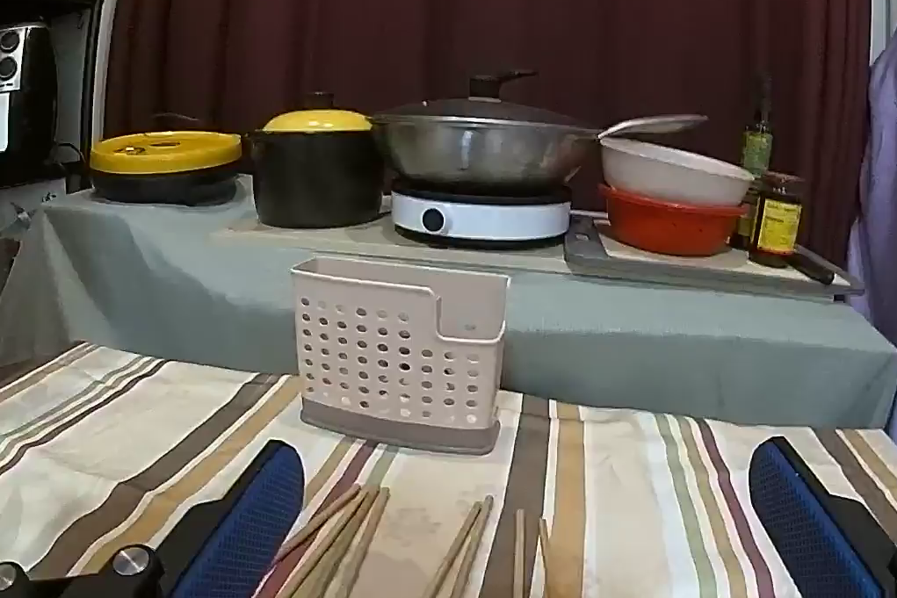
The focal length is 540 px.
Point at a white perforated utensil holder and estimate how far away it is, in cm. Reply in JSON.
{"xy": [397, 342], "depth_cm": 43.0}
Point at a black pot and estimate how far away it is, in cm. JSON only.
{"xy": [319, 176], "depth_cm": 72.5}
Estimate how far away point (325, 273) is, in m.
0.476
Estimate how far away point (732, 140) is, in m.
1.040
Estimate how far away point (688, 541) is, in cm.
35.4
